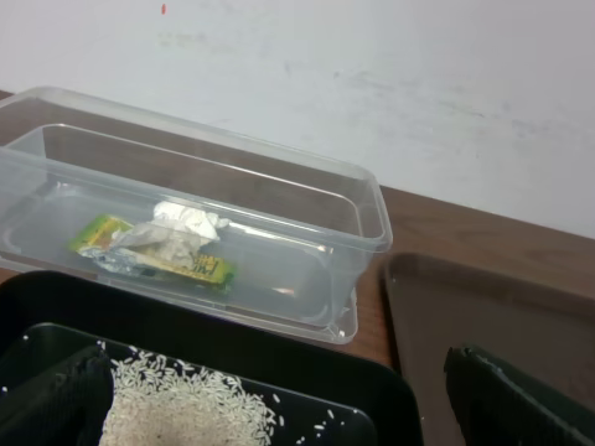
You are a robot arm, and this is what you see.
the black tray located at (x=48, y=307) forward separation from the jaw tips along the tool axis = 15cm
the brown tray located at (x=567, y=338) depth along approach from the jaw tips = 24cm
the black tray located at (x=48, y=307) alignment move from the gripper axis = 16cm left; 10cm down
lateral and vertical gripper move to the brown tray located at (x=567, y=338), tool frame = 29cm right; 21cm down
